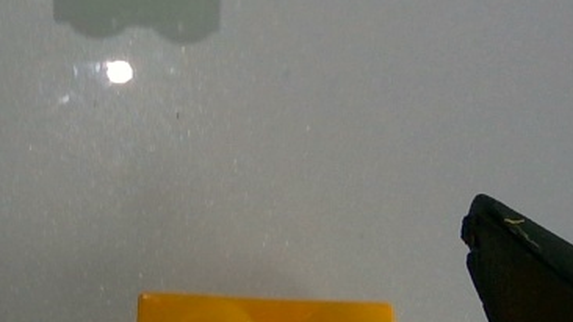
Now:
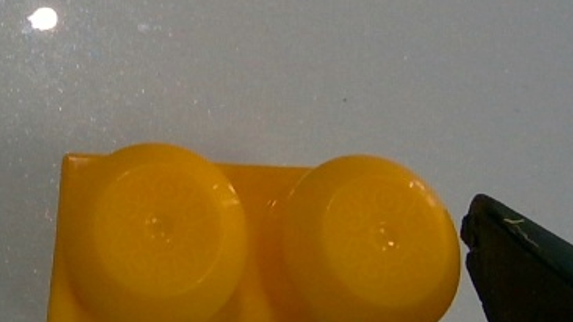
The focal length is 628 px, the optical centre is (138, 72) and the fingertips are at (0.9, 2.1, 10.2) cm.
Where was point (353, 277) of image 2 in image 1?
out of view
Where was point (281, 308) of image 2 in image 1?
out of view
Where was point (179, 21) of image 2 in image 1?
[230, 164]
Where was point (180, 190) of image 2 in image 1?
out of view
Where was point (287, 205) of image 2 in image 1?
out of view
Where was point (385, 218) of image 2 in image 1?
out of view
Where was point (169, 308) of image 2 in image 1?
out of view
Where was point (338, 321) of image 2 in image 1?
out of view
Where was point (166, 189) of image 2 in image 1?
out of view
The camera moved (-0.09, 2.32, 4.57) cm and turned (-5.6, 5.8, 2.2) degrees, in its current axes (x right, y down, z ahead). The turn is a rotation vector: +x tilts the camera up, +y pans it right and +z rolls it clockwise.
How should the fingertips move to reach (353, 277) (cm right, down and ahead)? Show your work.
Match in image 1: out of view, so can't triangulate
Depth by eye ~ 8.6 cm
Right of the camera = (x - centre x) * depth / focal length = (353 - 138) * 8.6 / 628 = 2.9 cm
Down from the camera = (y - centre y) * depth / focal length = (277 - 72) * 8.6 / 628 = 2.8 cm
From the fingertips = (right, down, depth) - fingertips = (2.9, 2.8, 8.6) - (0.9, 2.1, 10.2) = (2.0, 0.7, -1.6) cm
If I closed now, would that point be between the fingertips? maybe
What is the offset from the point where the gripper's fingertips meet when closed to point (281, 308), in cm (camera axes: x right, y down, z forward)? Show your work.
Match in image 1: out of view, so can't triangulate
Depth by eye ~ 9.4 cm
Right of the camera = (x - centre x) * depth / focal length = (281 - 138) * 9.4 / 628 = 2.1 cm
Down from the camera = (y - centre y) * depth / focal length = (308 - 72) * 9.4 / 628 = 3.5 cm
From the fingertips = (right, down, depth) - fingertips = (2.1, 3.5, 9.4) - (0.9, 2.1, 10.2) = (1.2, 1.4, -0.8) cm
If I closed now, would that point be between the fingertips? yes
